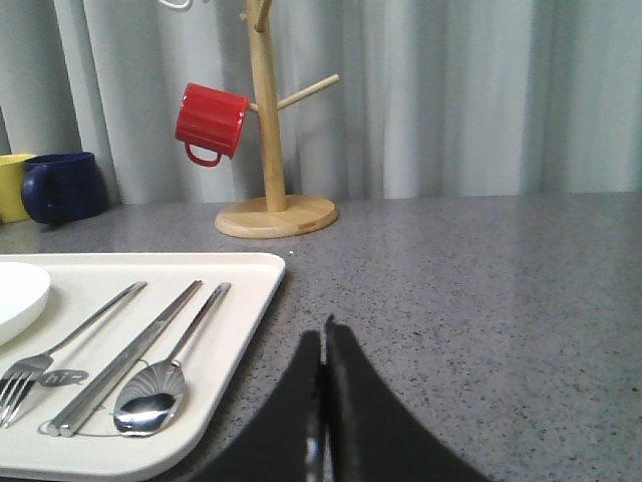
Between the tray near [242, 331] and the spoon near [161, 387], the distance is 3.0 inches.
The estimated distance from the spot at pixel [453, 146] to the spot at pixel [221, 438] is 19.8 inches.
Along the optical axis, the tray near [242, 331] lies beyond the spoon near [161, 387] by 2.5 inches.
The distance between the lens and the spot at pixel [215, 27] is 24.5 inches.
